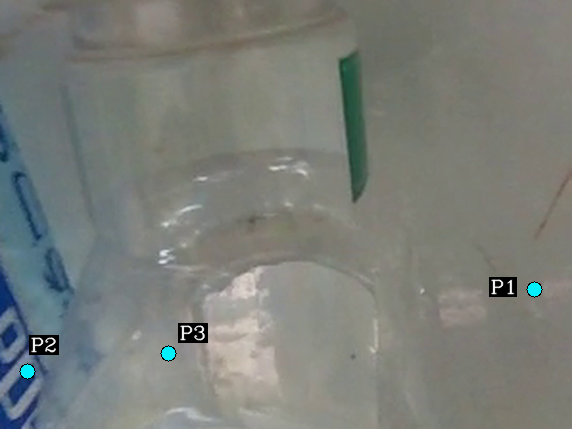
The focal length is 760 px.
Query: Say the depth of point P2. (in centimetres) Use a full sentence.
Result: From the lens, point P2 is about 11.7 centimetres away.
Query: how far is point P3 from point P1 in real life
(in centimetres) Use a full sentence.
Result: The estimated distance from point P3 to point P1 is 7.6 centimetres.
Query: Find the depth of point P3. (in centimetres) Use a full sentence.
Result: The distance from the camera to point P3 comes out to 9.2 centimetres.
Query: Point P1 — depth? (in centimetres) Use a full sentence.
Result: The distance from the camera to point P1 comes out to 13.9 centimetres.
